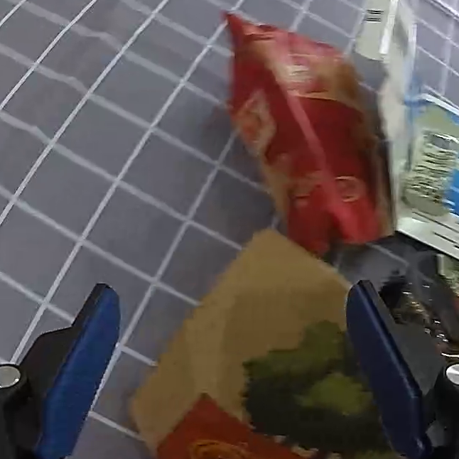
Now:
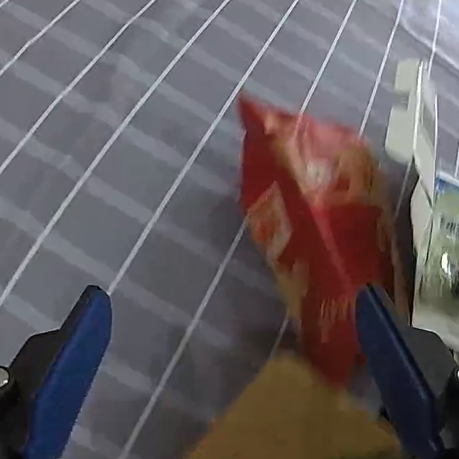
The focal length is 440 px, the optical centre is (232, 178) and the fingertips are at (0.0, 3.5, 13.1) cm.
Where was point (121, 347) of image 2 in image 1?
[121, 239]
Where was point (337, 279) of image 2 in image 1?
[317, 166]
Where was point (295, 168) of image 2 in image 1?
[273, 65]
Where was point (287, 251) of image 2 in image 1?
[271, 146]
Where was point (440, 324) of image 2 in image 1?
[423, 226]
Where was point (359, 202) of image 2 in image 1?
[339, 103]
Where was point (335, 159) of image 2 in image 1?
[314, 64]
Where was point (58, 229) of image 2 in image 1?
[62, 142]
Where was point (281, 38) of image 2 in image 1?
out of view
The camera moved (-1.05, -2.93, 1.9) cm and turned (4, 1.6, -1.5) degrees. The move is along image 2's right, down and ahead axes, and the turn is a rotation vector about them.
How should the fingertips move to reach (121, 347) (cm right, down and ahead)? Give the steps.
Same point in image 1: (121, 239)
Lens distortion: too large to triangulate
Depth ≈ 16.9 cm
Right of the camera ≈ -4.6 cm
Down from the camera ≈ 7.0 cm
Offset = (right, down, depth) - fingertips = (-4.6, 7.0, 16.9) - (0.0, 3.5, 13.1) = (-4.6, 3.5, 3.8) cm
Between the fingers? no
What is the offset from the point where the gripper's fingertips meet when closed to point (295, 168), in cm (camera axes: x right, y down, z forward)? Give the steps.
Same point in image 1: (273, 65)
Lens distortion: small
Corrected for the turn = (273, 65) rotated by (-4, -1.6, 1.5) degrees = (263, 98)
Shift in y = 98 - 168 = -70 px
Pixels from centre = 98 - 178 = -80 px
Depth = (focal length × move down - pixels from centre × move ahead) / shift = (440 × (-2.93) - (-80) × 1.9) / (-70) = (-1289.2 - (-152)) / (-70) = -1137.2 / (-70) = 16.2 cm
Right of the camera = (x - centre x) × depth / focal length = (295 - 232) × 16.2 / 440 = 2.3 cm
Down from the camera = (y - centre y) × depth / focal length = (168 - 178) × 16.2 / 440 = -0.4 cm
Offset = (right, down, depth) - fingertips = (2.3, -0.4, 16.2) - (0.0, 3.5, 13.1) = (2.3, -3.9, 3.1) cm
Between the fingers? no
